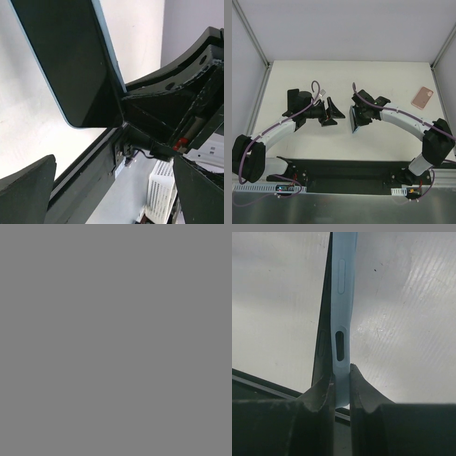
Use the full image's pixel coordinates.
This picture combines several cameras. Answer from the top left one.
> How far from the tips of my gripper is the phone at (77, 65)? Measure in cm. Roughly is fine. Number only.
9
